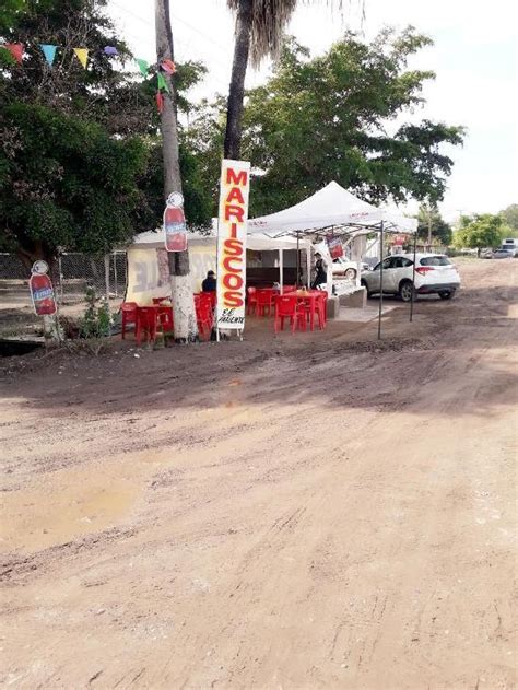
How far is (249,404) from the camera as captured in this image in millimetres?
7535

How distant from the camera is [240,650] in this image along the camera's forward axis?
2.95 metres

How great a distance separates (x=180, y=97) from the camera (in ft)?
52.7

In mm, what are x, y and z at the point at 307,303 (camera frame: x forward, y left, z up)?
(13742, -1081, 923)

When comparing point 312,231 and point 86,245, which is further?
point 312,231

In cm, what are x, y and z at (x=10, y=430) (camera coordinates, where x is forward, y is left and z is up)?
(655, 263, -90)

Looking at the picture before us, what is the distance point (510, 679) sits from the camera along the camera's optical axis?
9.00 ft

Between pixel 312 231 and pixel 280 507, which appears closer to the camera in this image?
pixel 280 507

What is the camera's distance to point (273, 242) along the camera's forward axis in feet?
54.7

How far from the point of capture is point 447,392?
7887mm

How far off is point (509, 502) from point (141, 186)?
32.3 ft

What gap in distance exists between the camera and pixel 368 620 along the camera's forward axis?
3160 millimetres

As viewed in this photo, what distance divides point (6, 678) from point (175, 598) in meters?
0.91

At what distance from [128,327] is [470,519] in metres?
11.3

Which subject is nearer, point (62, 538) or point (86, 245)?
point (62, 538)

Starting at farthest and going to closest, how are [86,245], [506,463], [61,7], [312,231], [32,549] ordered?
[312,231], [61,7], [86,245], [506,463], [32,549]

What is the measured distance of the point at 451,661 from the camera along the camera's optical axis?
2.86 meters

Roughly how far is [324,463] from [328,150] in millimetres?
18242

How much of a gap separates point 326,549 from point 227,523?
0.75 m

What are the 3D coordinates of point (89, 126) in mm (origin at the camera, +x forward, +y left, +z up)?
(9844, 2705, 3480)

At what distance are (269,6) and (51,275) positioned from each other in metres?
6.76

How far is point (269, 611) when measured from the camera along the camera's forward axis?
3.26 m

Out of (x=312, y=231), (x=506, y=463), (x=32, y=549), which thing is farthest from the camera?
(x=312, y=231)
